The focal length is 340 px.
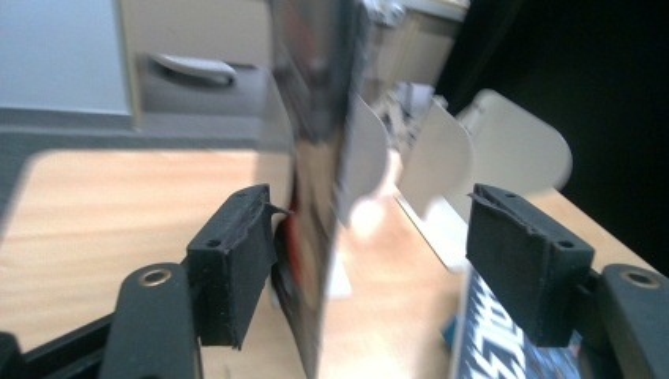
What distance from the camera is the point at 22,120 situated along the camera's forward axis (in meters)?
1.303

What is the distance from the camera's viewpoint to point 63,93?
1.296m

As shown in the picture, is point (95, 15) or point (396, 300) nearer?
point (396, 300)

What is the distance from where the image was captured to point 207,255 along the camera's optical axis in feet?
0.219

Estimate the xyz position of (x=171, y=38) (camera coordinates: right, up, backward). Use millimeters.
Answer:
(-635, 584, -1316)

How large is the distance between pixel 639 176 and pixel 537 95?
0.523m

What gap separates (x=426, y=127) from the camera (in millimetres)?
420

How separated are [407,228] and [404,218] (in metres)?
0.018

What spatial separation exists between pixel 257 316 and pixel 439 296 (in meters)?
0.198

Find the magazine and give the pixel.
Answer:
[316,196]

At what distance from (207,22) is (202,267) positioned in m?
1.494

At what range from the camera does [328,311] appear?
0.327m

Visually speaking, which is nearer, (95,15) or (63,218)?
(63,218)

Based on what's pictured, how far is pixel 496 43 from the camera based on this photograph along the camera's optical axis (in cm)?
141.6

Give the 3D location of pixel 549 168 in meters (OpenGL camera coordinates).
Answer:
(0.239, 0.024, -0.379)

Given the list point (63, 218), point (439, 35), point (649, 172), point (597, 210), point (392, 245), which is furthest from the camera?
point (439, 35)

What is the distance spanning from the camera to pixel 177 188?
15.76 inches

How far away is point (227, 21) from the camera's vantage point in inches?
52.79
